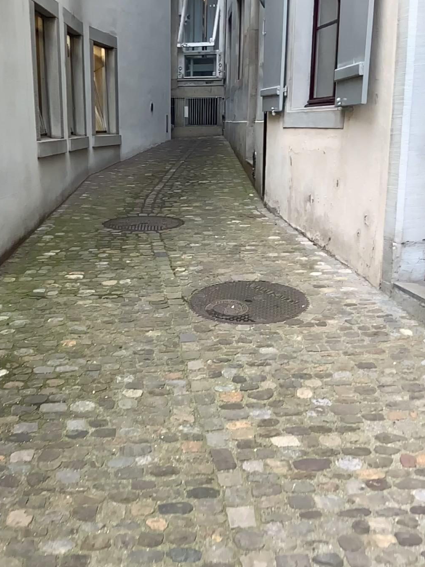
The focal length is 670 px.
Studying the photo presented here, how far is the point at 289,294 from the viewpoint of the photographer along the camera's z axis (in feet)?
13.5

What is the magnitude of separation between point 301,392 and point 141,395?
0.71 m

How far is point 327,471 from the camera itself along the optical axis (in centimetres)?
242

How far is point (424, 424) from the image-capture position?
272 cm

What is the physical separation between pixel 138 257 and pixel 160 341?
1496mm

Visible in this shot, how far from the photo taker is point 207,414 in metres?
2.82

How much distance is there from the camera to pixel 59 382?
10.1ft

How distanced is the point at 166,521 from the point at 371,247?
2603mm

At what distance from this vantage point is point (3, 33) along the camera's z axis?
474 centimetres

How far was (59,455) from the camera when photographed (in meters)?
2.52

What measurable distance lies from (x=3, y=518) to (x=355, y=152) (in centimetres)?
330

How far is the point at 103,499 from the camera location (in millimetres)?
2265

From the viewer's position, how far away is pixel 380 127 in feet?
13.6

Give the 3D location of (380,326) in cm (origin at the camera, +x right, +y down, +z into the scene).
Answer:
(90, 23, 365)

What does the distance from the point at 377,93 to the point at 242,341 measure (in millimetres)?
1826

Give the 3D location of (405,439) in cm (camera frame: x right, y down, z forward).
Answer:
(74, 60, 261)

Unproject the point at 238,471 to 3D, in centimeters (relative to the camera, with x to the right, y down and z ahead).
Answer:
(10, 68, 243)

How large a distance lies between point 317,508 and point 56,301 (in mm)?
2382
